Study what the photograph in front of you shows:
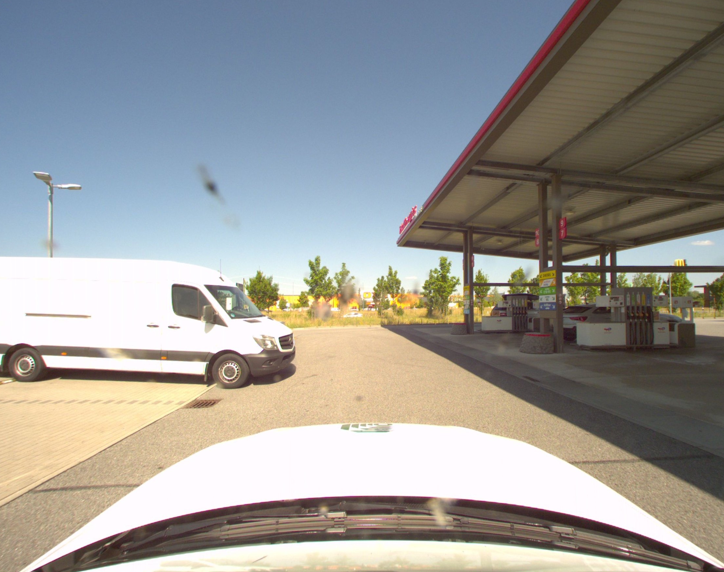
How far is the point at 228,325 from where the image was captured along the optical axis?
6.26 m

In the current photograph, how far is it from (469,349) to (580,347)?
345 cm

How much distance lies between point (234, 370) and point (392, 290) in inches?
1049

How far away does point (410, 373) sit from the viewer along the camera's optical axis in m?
7.31

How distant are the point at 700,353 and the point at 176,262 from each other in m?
14.1

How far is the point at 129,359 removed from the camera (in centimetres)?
634

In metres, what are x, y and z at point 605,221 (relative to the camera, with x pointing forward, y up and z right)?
(15.39, 3.02, 11.72)

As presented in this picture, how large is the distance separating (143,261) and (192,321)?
5.67ft

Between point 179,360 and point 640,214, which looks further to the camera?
point 640,214

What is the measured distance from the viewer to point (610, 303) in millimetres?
10111

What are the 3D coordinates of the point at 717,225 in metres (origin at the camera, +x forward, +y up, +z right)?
(13.73, 2.55, 15.27)

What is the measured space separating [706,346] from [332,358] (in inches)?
476

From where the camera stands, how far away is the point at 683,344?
33.0 feet

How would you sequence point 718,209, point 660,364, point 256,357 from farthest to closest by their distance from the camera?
point 718,209
point 660,364
point 256,357

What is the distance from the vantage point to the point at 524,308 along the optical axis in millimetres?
17064

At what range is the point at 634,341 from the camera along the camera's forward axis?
10.0 metres

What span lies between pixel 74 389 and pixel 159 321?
192 cm

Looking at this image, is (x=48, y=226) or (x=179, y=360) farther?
(x=48, y=226)

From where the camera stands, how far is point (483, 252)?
22.8 metres

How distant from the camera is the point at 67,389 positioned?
5987mm

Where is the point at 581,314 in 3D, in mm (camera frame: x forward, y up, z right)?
(11674, -1076, 8155)

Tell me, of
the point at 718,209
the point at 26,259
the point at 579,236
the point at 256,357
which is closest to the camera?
the point at 256,357

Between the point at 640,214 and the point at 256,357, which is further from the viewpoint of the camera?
the point at 640,214
